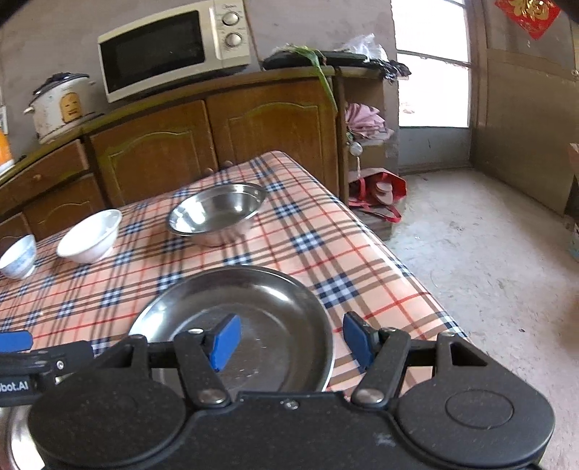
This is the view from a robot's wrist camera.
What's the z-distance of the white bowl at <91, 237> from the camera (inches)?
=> ~17.4 inches
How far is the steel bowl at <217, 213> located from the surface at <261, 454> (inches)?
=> ~17.8 inches
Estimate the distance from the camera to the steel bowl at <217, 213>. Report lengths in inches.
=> ~18.1 inches
